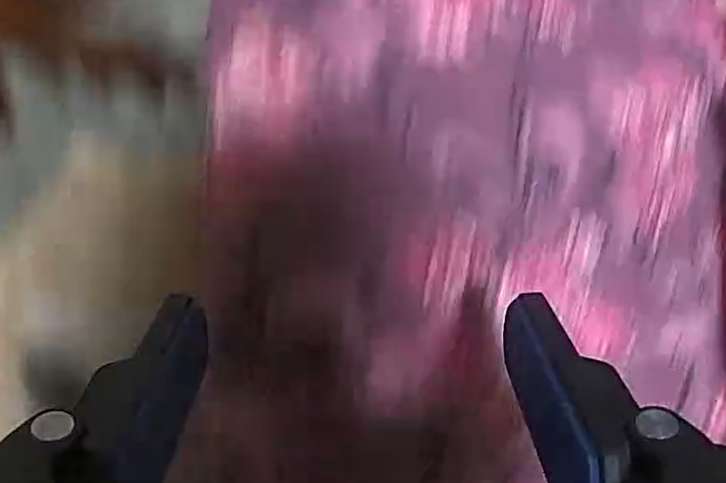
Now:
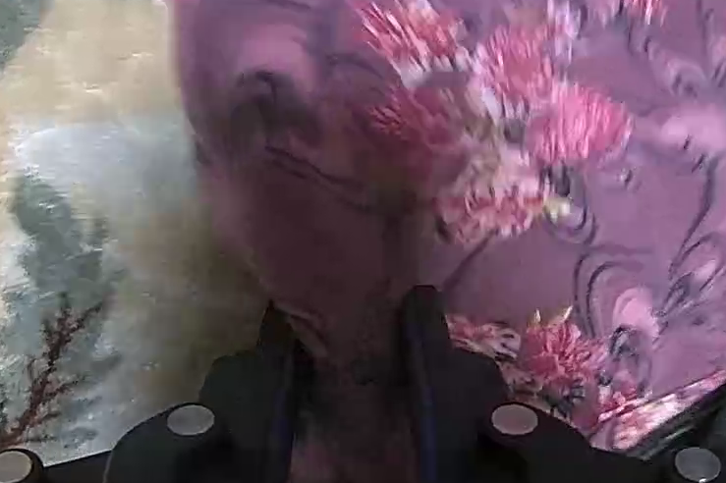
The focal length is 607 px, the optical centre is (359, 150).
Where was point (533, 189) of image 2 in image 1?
hidden
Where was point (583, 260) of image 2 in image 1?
hidden
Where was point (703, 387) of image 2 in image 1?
out of view
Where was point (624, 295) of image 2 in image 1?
out of view
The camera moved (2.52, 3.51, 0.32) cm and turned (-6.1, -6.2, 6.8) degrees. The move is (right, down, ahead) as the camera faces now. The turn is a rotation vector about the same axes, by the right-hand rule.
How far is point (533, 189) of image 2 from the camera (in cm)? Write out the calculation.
In image 1: hidden, so can't triangulate
Depth ~ 13.3 cm
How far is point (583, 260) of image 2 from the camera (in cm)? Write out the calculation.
In image 1: hidden, so can't triangulate
Depth ~ 13.4 cm
